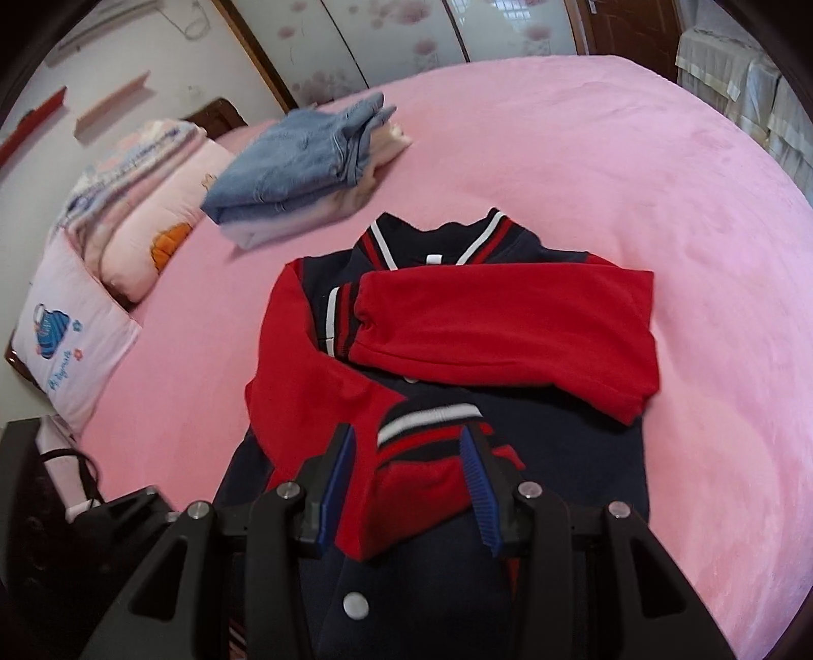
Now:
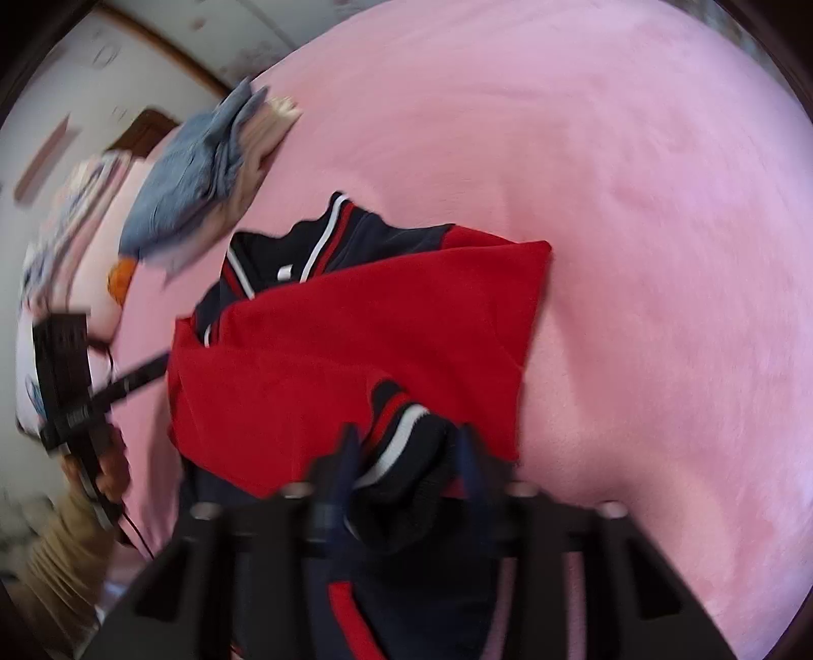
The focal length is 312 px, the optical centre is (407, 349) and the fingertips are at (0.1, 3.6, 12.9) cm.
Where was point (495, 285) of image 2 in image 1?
[629, 290]
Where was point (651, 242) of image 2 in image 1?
[708, 282]
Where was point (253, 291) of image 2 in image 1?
[397, 266]
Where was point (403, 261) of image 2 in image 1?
[564, 266]
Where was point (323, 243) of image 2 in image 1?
[482, 242]
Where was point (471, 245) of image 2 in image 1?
[609, 265]
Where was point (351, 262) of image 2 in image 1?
[514, 260]
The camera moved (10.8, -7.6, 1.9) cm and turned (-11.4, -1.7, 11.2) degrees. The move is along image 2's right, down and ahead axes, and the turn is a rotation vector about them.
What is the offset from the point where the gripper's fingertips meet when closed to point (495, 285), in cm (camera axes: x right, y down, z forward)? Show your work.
In image 1: (629, 290)
Lens distortion: too large to triangulate
Depth ~ 13.9 cm
Right of the camera ~ 4.1 cm
Down from the camera ~ -3.0 cm
Offset = (right, down, depth) - fingertips = (4.1, -3.0, 13.9) - (0.1, 3.6, 12.9) = (4.0, -6.6, 1.0) cm
Between the fingers? no
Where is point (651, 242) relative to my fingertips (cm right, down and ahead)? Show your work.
In image 1: (708, 282)
Lens distortion: too large to triangulate
Depth ~ 11.3 cm
Right of the camera ~ 12.2 cm
Down from the camera ~ -5.4 cm
Offset = (right, down, depth) - fingertips = (12.2, -5.4, 11.3) - (0.1, 3.6, 12.9) = (12.1, -9.0, -1.6) cm
Between the fingers? no
